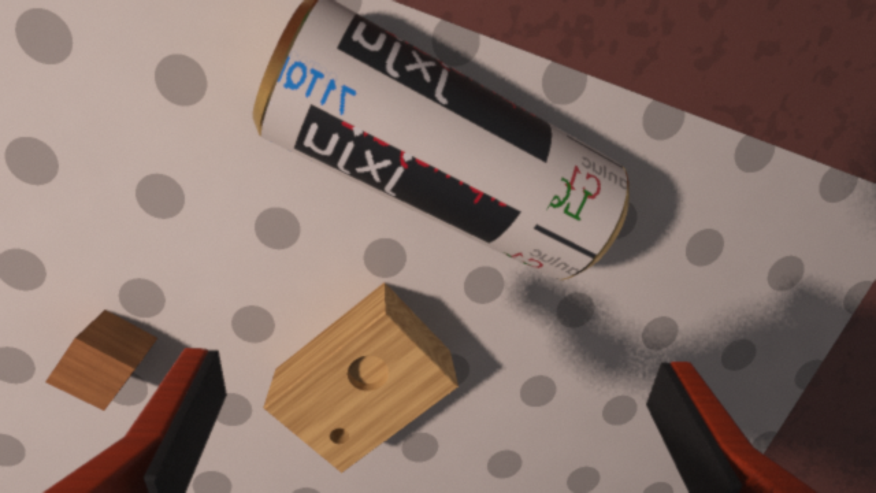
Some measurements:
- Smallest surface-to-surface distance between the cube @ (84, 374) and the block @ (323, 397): 5.4 cm
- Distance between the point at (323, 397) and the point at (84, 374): 9.8 cm
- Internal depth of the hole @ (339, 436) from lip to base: 0.7 cm
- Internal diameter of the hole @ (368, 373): 1.8 cm
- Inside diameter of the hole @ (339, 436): 0.9 cm
